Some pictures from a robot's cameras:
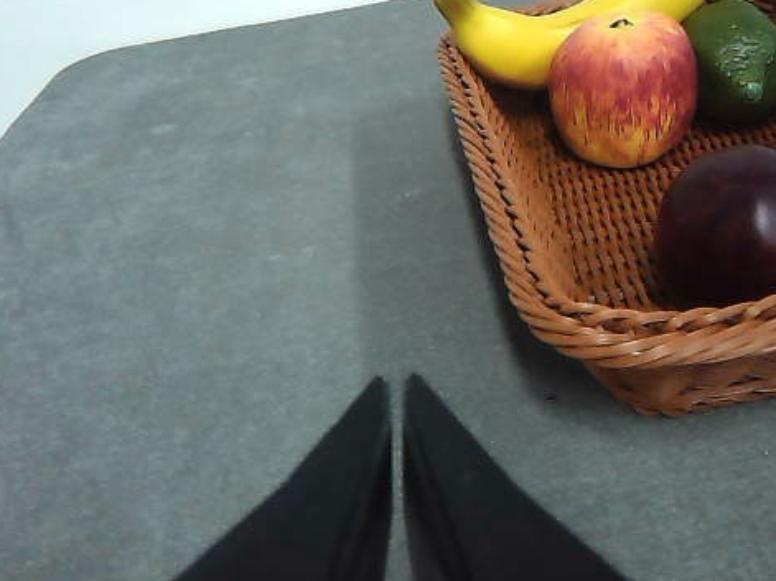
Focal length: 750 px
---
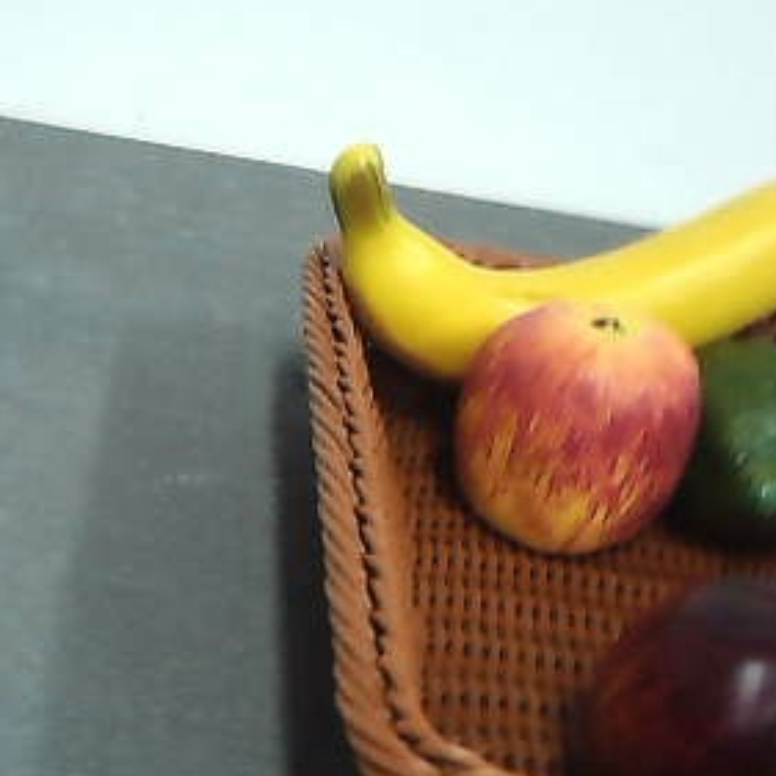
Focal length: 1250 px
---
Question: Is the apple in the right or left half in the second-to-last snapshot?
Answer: right

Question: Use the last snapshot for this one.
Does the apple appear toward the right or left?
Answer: right

